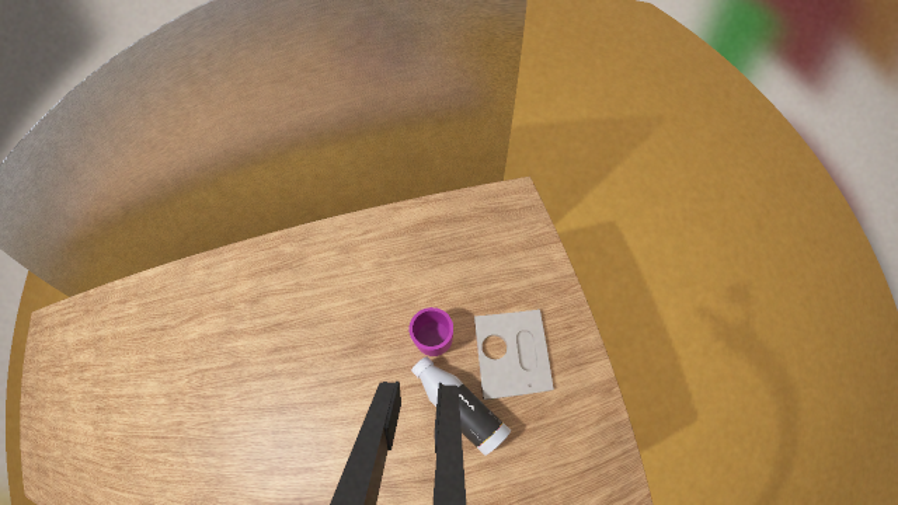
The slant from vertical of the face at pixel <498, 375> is 90 deg.
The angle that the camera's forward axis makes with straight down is 29 deg.
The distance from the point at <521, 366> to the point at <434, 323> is 14.4 cm.
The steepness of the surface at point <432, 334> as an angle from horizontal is 0 deg.
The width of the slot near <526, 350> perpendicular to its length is 2.7 cm.
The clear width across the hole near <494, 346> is 3.8 cm.
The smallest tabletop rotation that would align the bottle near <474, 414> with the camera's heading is 41 deg.
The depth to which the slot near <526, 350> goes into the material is 0.7 cm.
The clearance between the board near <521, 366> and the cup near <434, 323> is 3.5 cm.
